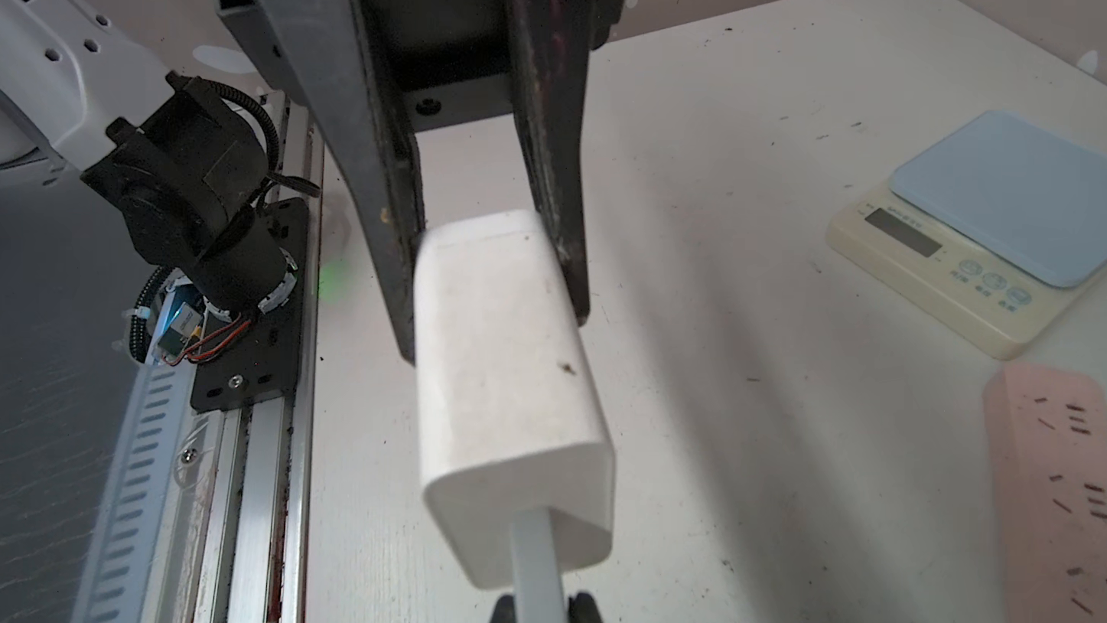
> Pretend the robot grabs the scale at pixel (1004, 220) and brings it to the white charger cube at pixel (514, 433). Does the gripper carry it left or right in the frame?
left
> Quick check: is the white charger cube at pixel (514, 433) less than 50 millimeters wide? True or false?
True
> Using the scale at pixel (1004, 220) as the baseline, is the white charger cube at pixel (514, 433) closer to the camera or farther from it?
closer
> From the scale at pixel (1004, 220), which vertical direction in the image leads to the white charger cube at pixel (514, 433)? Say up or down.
down
